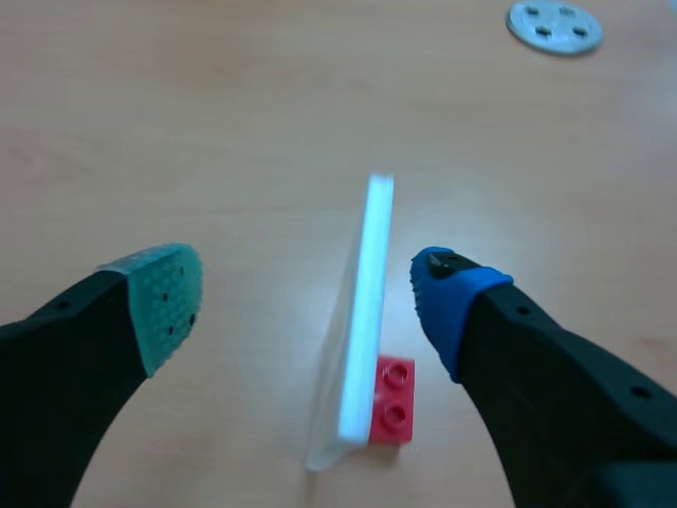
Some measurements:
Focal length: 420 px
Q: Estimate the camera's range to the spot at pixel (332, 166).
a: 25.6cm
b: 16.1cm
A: a
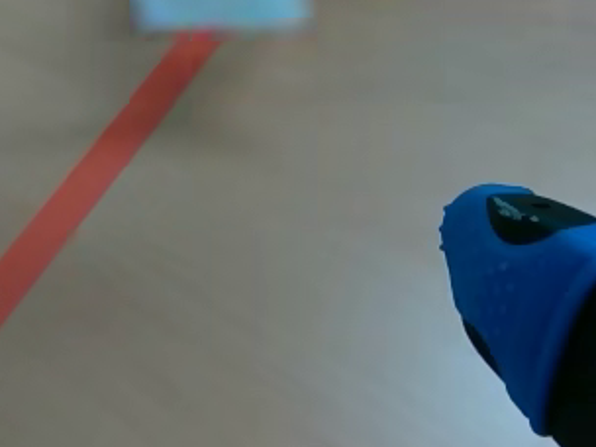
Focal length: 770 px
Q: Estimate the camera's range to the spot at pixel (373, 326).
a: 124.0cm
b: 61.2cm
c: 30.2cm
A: c
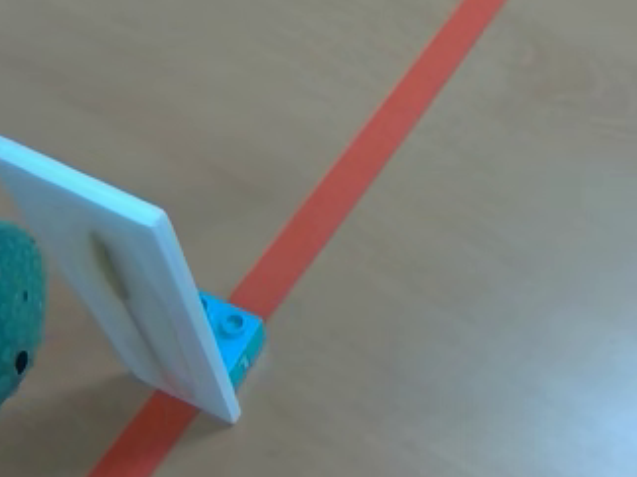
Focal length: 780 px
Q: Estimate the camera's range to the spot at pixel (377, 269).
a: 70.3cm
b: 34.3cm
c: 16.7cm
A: b
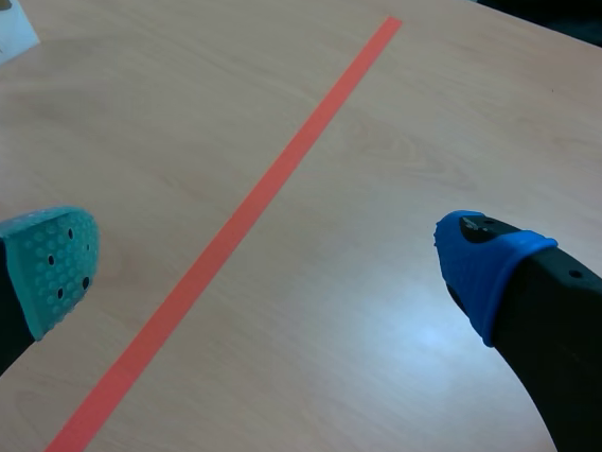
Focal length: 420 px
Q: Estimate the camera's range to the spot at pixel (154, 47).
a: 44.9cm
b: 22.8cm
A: a
